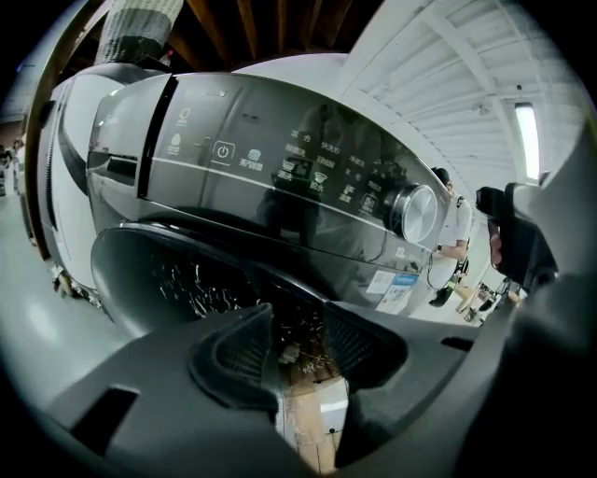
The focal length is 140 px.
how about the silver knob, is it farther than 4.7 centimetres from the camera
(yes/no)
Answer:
yes
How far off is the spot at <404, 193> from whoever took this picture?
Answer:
11.6 centimetres
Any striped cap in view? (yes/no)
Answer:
no
